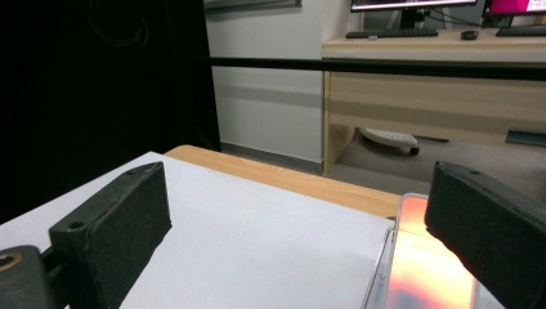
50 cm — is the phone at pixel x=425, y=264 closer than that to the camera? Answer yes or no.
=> Yes.
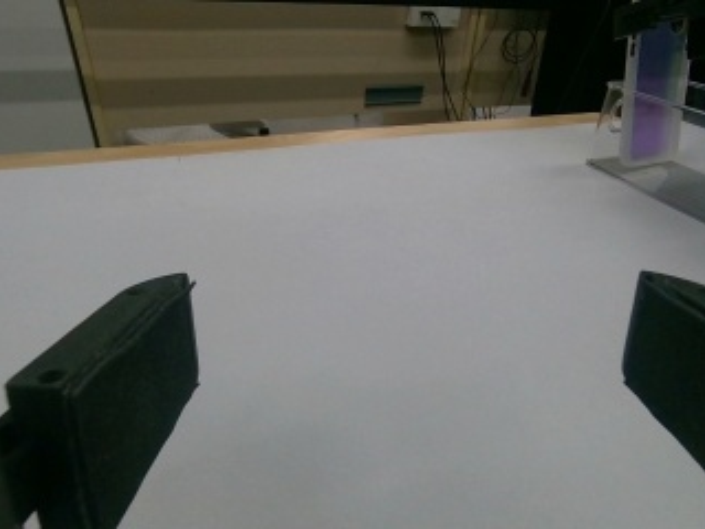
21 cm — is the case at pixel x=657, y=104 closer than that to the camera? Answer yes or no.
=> No.
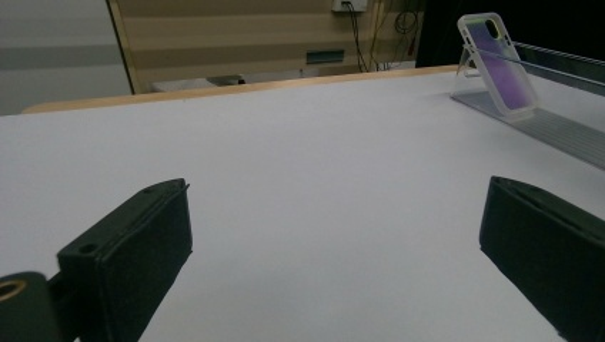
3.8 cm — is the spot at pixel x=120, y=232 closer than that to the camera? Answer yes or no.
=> No.
